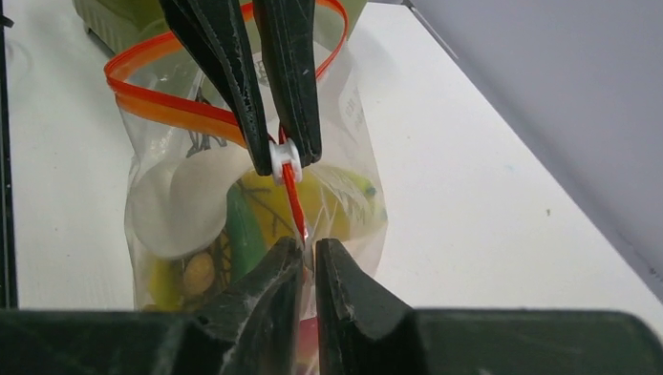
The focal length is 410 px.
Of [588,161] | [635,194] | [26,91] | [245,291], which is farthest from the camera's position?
[588,161]

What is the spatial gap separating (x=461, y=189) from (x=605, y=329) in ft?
1.82

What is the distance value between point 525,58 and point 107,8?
64.4 cm

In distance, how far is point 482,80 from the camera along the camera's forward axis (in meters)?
0.78

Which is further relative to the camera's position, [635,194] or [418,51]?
[418,51]

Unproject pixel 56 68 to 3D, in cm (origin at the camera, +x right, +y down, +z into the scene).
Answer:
(-31.6, -13.8, 46.1)

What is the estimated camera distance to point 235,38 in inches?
4.68

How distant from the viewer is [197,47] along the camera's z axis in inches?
5.96

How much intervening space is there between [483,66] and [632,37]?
0.796ft

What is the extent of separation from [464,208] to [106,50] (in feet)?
1.63

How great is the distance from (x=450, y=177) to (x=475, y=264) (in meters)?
0.14

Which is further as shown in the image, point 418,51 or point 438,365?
point 418,51

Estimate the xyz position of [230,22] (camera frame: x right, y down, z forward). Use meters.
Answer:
(-0.029, -0.047, 0.117)

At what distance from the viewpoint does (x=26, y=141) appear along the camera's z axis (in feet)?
1.28

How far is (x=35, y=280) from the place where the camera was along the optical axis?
1.044ft

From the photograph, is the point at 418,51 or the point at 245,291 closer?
the point at 245,291

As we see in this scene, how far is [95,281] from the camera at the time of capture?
1.092ft

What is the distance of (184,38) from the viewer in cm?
15.4

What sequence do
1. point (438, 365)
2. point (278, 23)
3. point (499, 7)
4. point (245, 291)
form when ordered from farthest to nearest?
point (499, 7) > point (278, 23) > point (245, 291) > point (438, 365)

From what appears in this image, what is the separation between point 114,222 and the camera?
0.37 meters

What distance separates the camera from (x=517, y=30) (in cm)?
72.9

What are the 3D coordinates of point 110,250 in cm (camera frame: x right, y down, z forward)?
(-19.5, 5.6, 35.3)

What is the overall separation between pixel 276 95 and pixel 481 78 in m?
0.73
